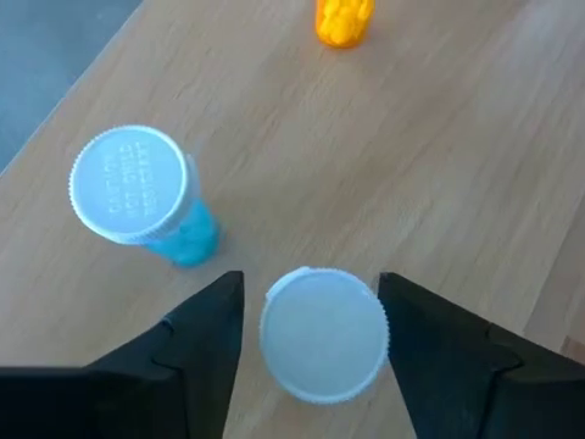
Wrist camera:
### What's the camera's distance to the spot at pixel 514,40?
approx. 0.167 metres

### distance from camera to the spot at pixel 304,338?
approx. 0.075 metres

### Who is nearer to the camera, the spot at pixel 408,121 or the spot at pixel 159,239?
the spot at pixel 159,239

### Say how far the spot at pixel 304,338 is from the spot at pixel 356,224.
approx. 0.078 metres

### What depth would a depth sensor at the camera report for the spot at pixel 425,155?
approx. 0.155 metres

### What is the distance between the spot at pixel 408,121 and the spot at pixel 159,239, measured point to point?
approx. 0.111 metres

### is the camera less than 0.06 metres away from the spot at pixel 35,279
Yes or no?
no

